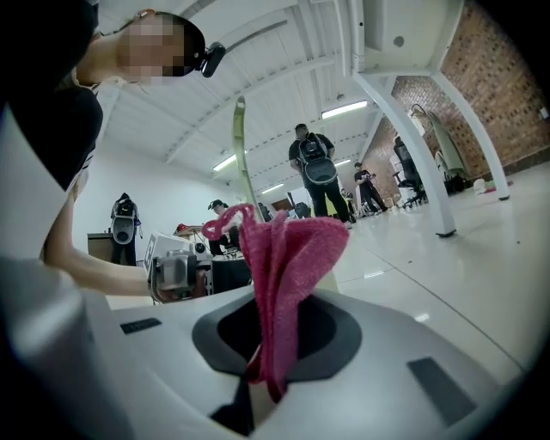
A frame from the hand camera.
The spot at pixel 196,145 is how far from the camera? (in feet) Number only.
9.3

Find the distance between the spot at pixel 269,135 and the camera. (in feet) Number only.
10.9

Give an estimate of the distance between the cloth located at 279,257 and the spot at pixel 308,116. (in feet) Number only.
13.2

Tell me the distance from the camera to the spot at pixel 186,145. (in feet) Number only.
8.8

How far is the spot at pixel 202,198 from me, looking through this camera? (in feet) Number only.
12.6

